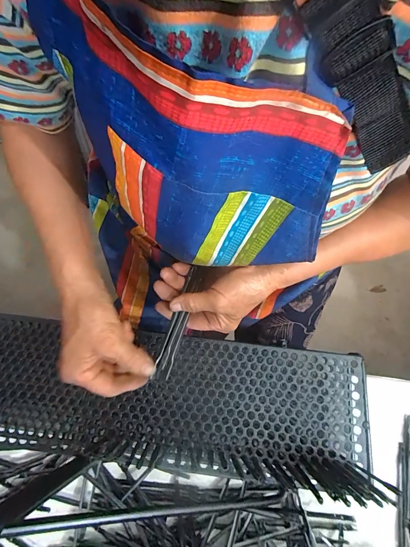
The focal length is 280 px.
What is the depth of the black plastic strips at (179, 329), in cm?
31.6
